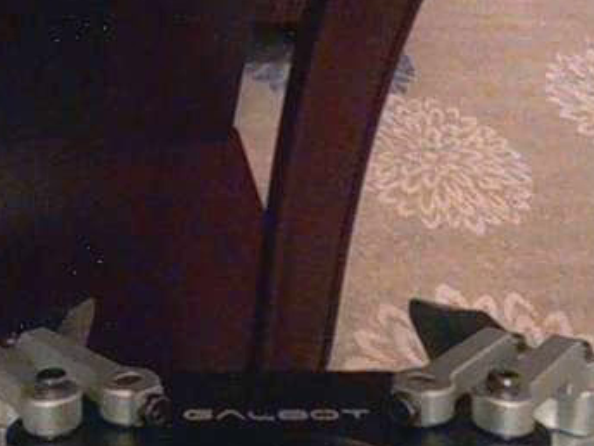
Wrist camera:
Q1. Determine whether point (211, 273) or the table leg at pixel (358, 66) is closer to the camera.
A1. table leg at pixel (358, 66)

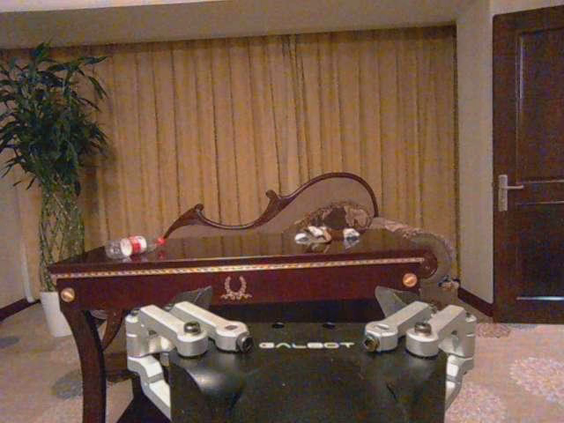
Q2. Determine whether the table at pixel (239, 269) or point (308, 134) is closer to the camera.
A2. table at pixel (239, 269)

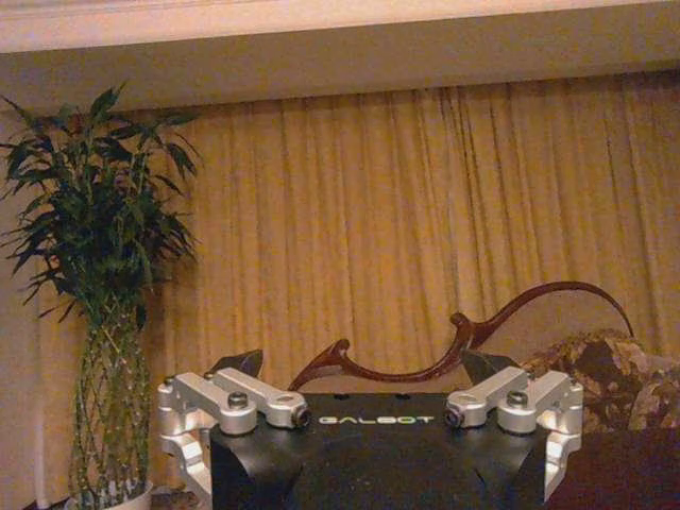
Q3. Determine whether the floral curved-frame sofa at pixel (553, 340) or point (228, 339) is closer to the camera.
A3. floral curved-frame sofa at pixel (553, 340)

